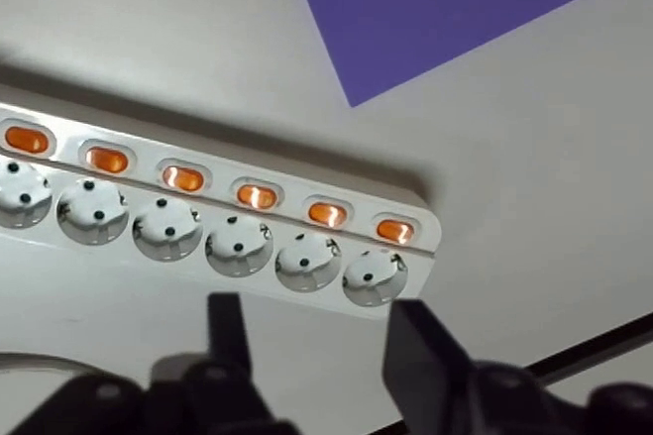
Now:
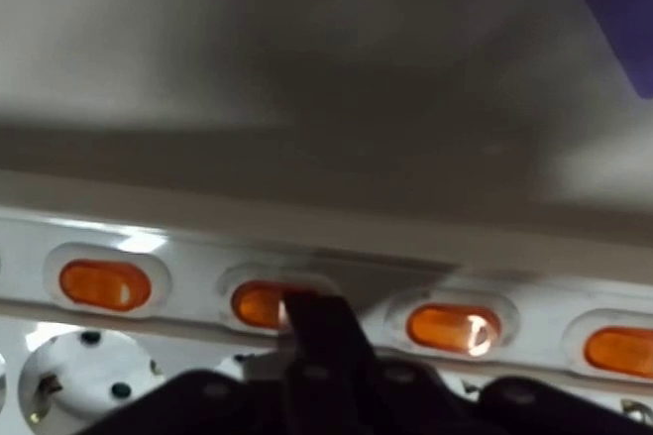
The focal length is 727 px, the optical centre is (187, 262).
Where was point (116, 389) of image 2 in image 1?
[96, 214]
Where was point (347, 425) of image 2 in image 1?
on the gripper
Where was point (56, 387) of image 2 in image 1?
[67, 210]
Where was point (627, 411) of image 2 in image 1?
[324, 241]
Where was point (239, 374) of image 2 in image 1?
[161, 208]
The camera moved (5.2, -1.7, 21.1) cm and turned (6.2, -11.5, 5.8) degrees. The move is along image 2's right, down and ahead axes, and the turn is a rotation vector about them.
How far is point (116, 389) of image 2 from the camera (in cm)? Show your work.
Match in image 1: (96, 214)
Lens distortion: small
Without the rotation = (96, 214) rotated by (-6.2, 11.5, -5.8) degrees = (242, 295)
Shift in x = 242 − 116 = 126 px
Pixels from centre = 242 − 187 = 55 px
Depth = (focal length × move right − pixels from centre × move ahead) ÷ shift = (727 × 5.2 − 55 × 21.1) ÷ 126 = (3780.4 − 1160.5) ÷ 126 = 2619.9 ÷ 126 = 20.8 cm
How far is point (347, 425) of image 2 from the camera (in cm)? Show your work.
Match in image 1: it moves with the camera, so can't triangulate
Depth ≈ 10.5 cm
